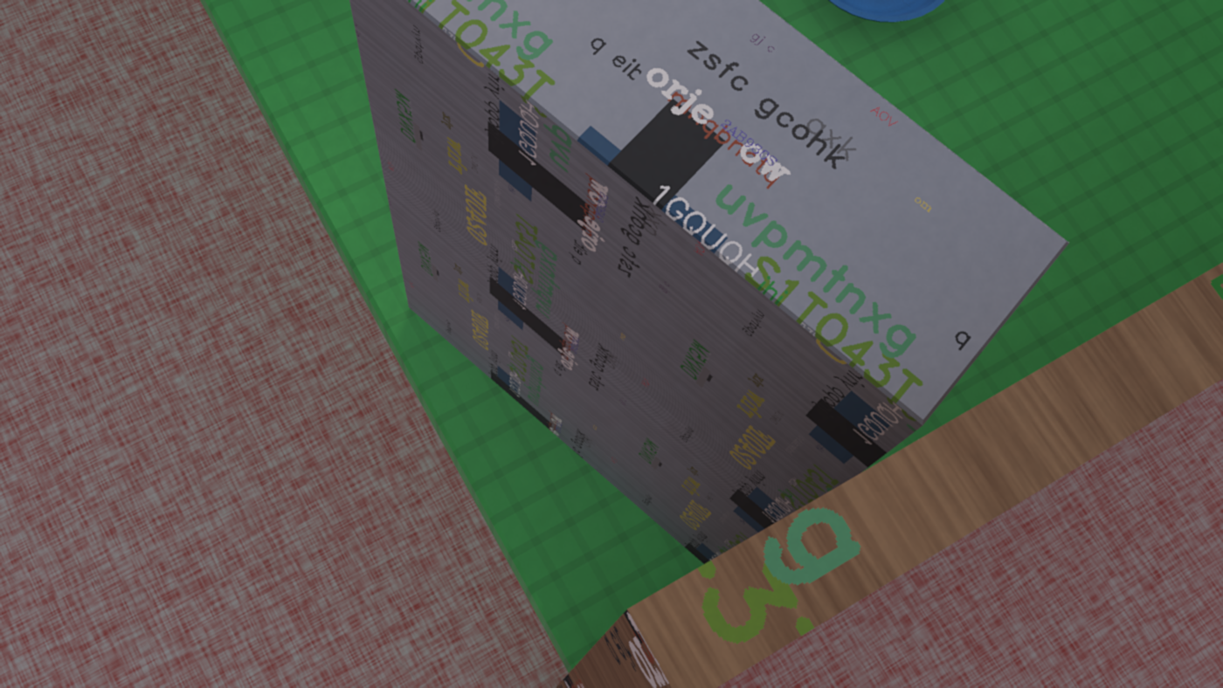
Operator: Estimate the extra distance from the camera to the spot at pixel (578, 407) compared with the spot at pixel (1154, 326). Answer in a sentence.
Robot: Along the optical axis, the spot at pixel (578, 407) is offset behind the spot at pixel (1154, 326) by 21.8 centimeters.
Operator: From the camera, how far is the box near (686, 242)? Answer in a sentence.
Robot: In camera coordinates, the box near (686, 242) has a depth of 29.1 centimeters.
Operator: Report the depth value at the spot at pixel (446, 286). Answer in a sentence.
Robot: The depth at the spot at pixel (446, 286) is 47.5 centimeters.
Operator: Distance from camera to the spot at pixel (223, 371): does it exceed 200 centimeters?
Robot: No
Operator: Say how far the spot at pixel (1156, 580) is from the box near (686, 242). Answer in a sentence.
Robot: Measured in 3D, the distance from the spot at pixel (1156, 580) to the box near (686, 242) is 127.8 centimeters.
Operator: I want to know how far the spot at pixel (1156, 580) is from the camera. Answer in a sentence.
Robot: In this image, the depth of the spot at pixel (1156, 580) is roughly 138.9 centimeters.
